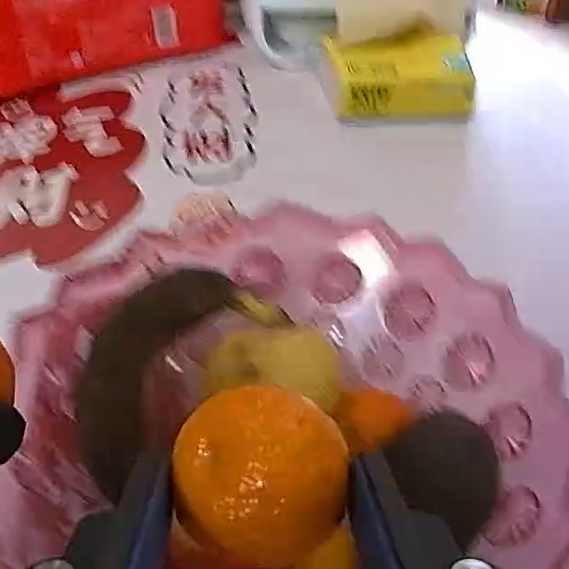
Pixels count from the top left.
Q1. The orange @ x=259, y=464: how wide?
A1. It measures about 4 centimetres.

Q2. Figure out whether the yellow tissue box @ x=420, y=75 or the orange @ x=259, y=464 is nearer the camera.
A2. The orange, by the look of it.

